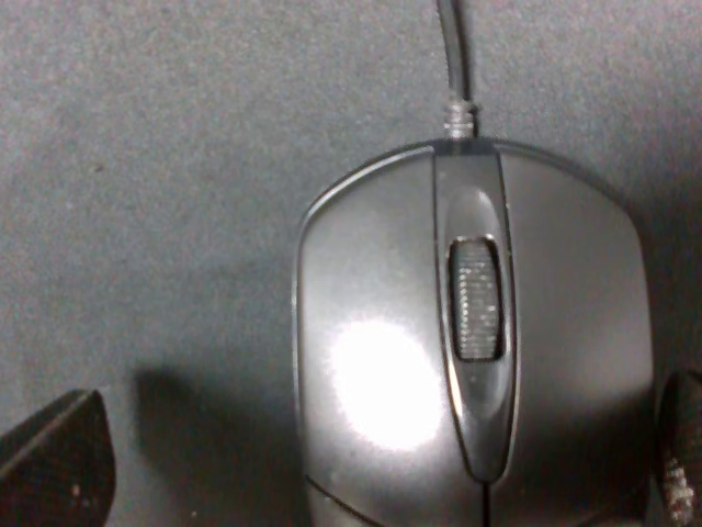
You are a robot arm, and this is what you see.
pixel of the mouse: (472, 351)
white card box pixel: Not in the image
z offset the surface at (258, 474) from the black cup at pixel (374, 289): Not in this picture
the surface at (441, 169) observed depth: 11.0cm
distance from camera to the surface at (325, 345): 11.1cm
